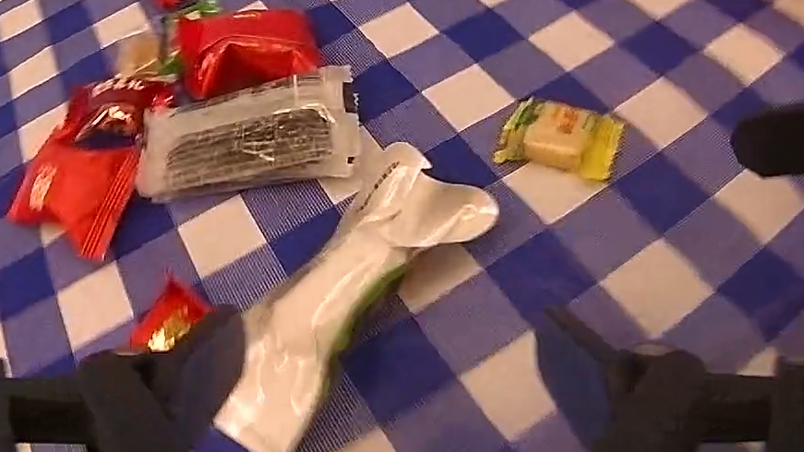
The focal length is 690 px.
In a mirror-image copy of this photo, is the yellow candy located at 559,141 to the left or right of the dark bar? left
With x increasing toward the image's left edge, which of the yellow candy located at 559,141 or the dark bar has the larger x? the dark bar
